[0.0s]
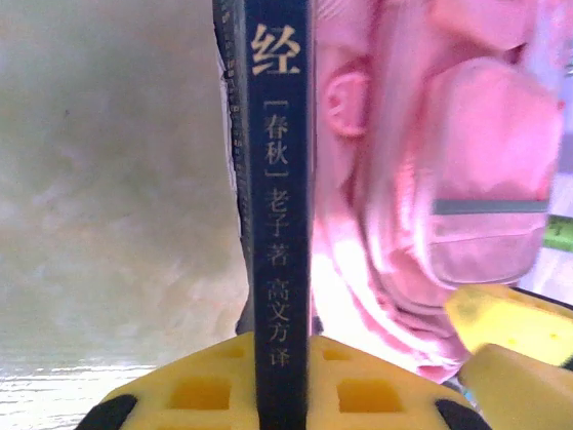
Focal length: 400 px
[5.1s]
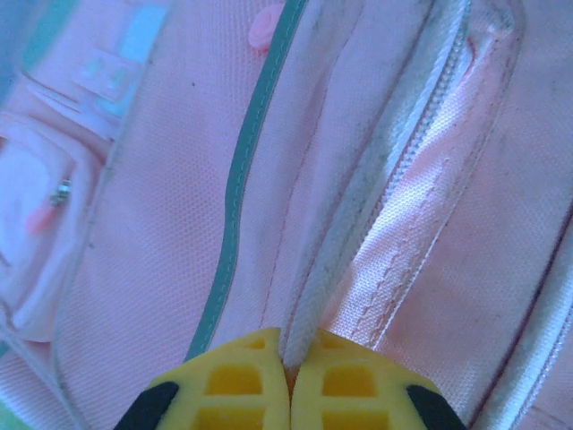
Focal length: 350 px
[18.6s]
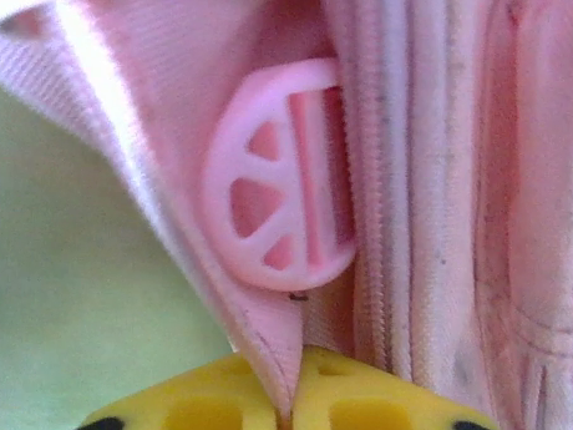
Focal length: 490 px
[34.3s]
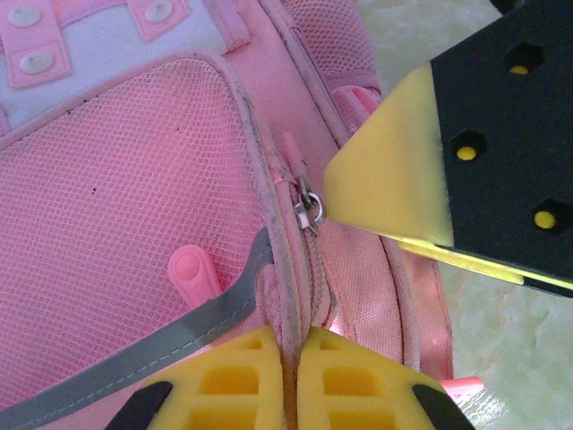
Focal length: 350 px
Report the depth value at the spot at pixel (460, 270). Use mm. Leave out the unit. 235
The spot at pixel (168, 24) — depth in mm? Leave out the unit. 151
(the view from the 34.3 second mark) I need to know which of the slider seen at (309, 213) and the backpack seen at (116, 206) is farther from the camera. backpack
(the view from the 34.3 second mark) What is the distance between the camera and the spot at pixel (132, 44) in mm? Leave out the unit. 152
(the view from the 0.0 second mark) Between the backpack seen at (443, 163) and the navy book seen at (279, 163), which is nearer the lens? navy book
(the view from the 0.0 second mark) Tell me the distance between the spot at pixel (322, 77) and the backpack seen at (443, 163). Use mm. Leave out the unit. 90
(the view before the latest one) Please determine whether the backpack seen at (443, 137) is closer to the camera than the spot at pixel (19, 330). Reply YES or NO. YES.
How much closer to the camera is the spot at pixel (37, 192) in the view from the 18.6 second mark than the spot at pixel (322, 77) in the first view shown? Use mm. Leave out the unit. 110
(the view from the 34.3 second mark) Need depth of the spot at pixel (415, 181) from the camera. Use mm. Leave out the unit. 69
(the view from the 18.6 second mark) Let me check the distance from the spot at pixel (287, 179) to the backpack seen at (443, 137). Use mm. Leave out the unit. 23
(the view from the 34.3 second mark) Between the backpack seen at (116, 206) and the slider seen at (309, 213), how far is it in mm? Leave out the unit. 73
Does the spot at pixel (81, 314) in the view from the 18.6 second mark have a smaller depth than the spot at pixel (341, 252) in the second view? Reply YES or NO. NO.
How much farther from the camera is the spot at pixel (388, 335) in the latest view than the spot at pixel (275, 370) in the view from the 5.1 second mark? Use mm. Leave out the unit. 51
